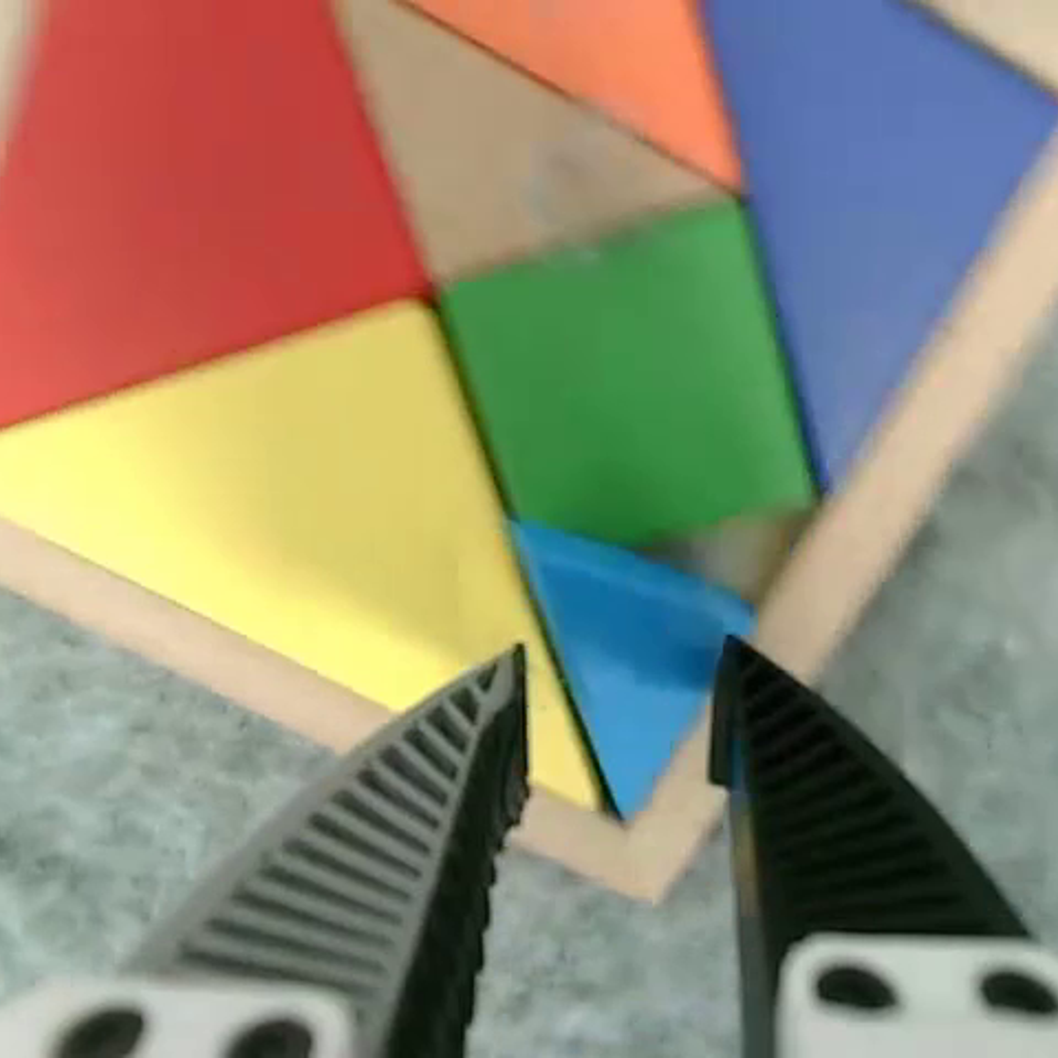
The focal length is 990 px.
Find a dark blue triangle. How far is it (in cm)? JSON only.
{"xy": [880, 199], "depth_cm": 11.7}
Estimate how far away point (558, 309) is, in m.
0.121
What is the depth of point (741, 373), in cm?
12.3
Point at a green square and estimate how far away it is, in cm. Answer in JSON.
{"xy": [627, 375], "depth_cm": 12.4}
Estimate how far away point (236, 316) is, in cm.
12.3
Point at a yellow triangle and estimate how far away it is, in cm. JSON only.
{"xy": [285, 497], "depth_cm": 13.0}
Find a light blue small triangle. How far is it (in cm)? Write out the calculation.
Location: (631, 642)
Opposite edges: (565, 672), (747, 603)
Apparent span = sqrt((747 - 565)^2 + (672 - 603)^2) = 195 px
Physical span: about 2.6 cm
Distance = focal length * physical span / apparent span = 990 * 2.6 / 195 = 13.2 cm
